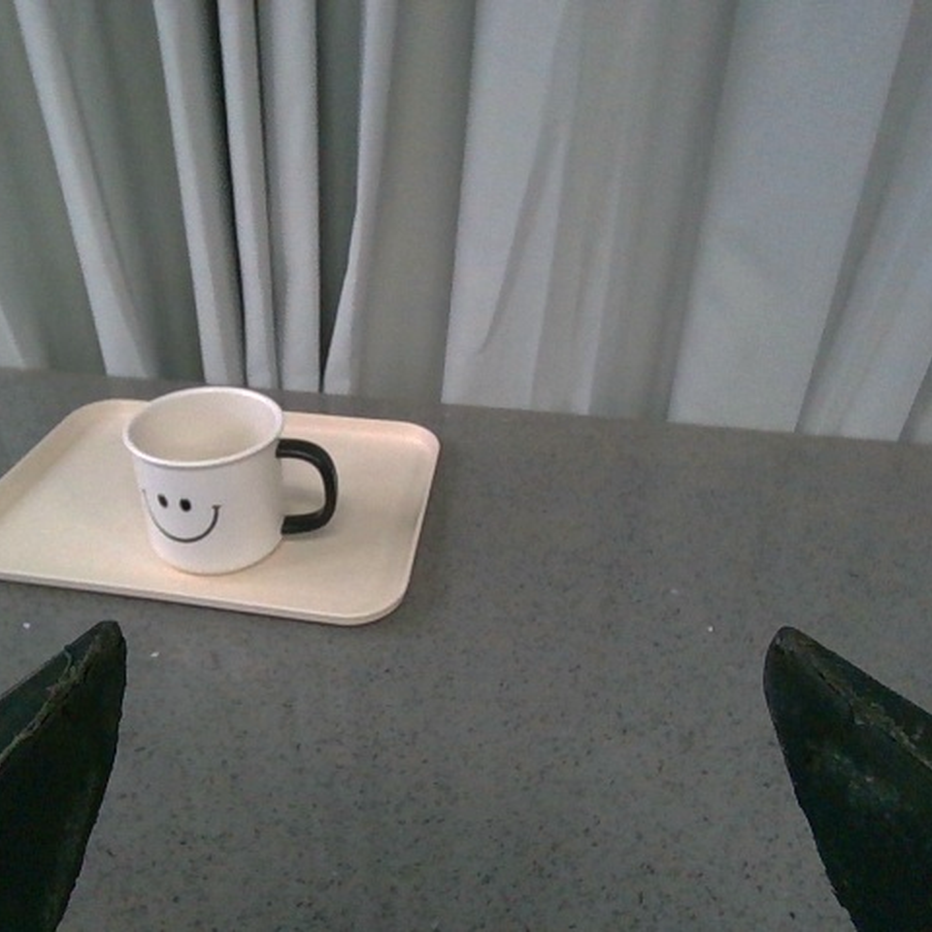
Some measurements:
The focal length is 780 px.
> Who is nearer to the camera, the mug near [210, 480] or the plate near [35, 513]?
mug
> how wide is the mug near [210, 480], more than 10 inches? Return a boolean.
False
